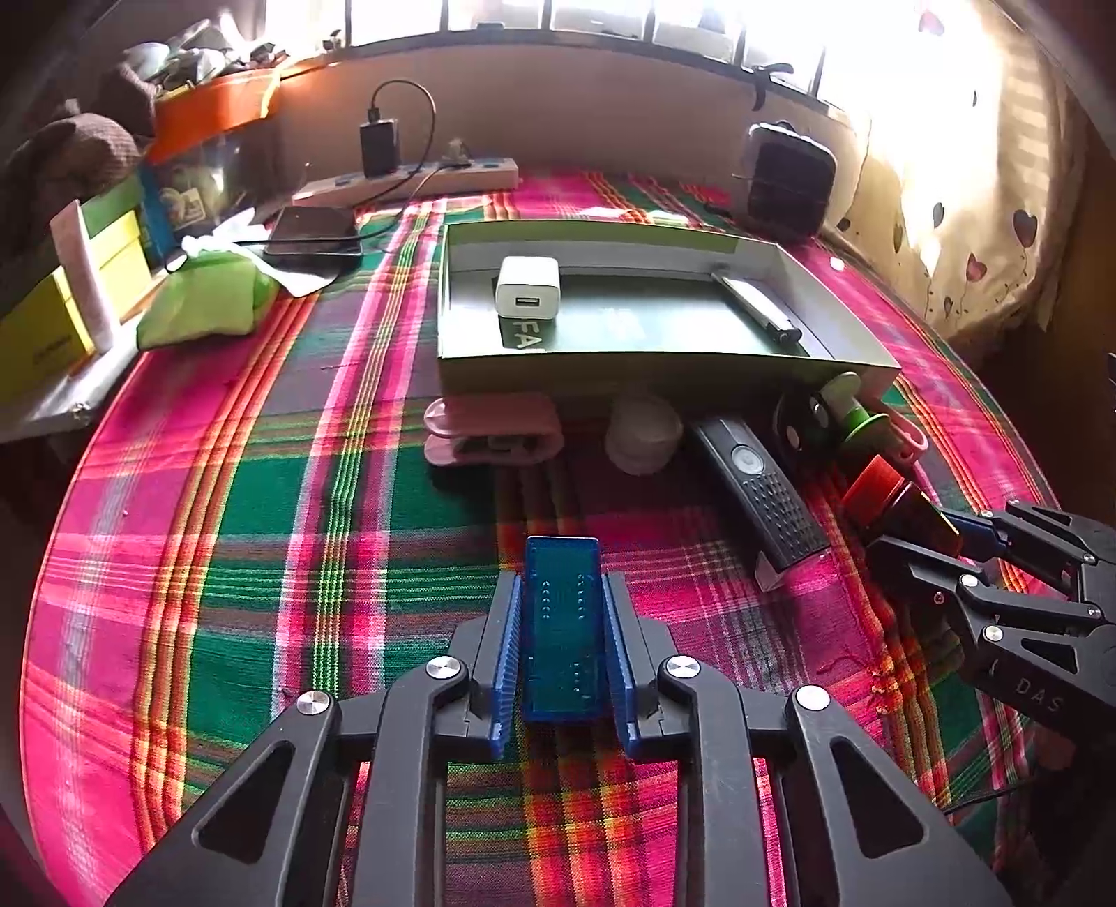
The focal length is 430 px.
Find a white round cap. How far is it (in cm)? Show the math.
Location: (642, 433)
Endpoints: (622, 471), (659, 397)
Span in the image = sqrt((659 - 622)^2 + (471 - 397)^2) = 83 px
True span: about 3.2 cm
Depth = focal length * true span / span in the image = 430 * 3.2 / 83 = 16.6 cm
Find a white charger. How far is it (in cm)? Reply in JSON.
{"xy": [529, 287], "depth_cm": 20.2}
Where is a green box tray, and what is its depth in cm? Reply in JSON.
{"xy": [628, 367], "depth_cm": 15.1}
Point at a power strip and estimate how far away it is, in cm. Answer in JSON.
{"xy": [419, 182], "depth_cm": 36.3}
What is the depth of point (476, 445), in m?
0.152
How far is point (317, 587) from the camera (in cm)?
12.3
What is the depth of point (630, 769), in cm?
9.8
